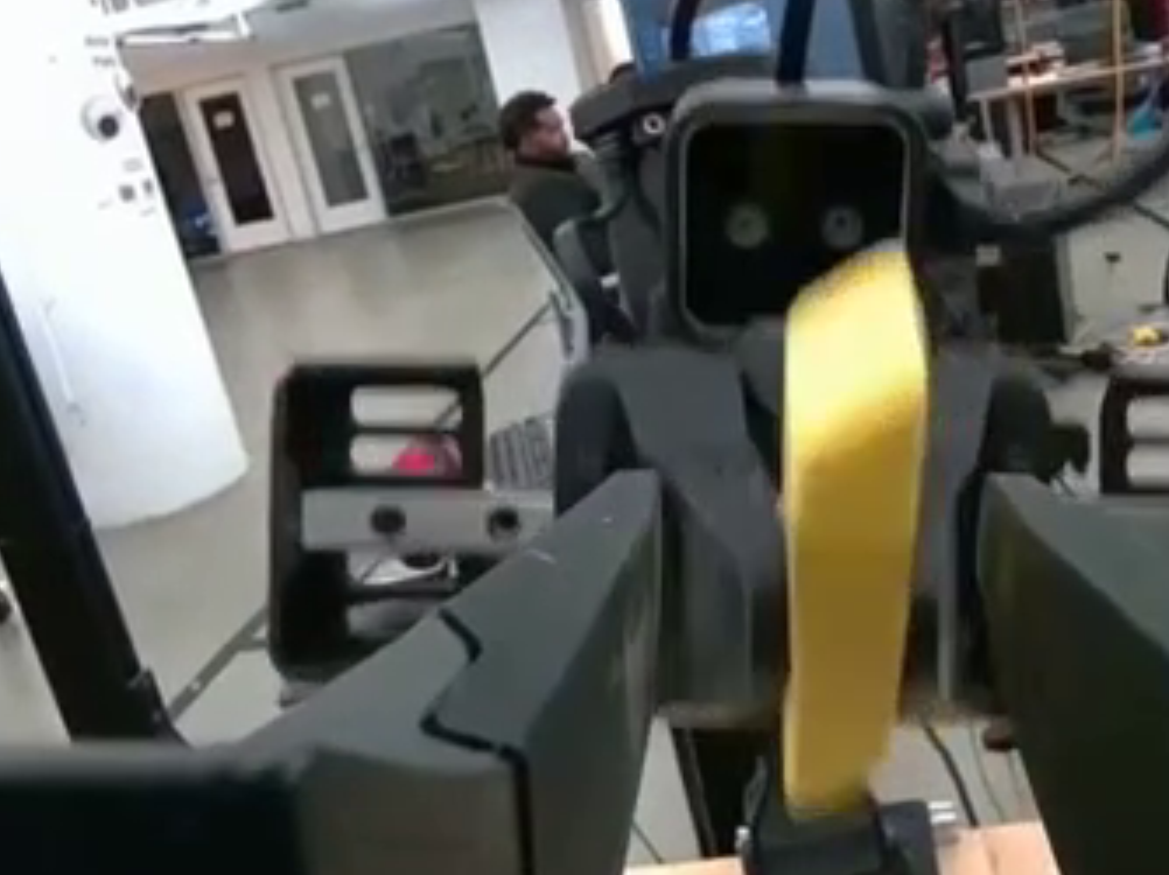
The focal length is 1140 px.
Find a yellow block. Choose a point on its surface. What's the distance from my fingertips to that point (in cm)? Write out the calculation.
Where the fingertips would meet: pixel (823, 521), depth: about 10.9 cm
Yellow block: pixel (859, 369), depth: about 11.1 cm
Forward = object depth - fingertip depth = 11.1 - 10.9 = 0.2 cm
Right of the fingertips: about 0.4 cm
Down from the fingertips: about -1.4 cm
Distance = sqrt(forward^2 + right^2 + down^2) = sqrt(0.2^2 + 0.4^2 + (-1.4)^2) = 1.5 cm
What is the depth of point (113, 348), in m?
4.12
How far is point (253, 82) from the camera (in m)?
5.27
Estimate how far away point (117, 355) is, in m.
4.13
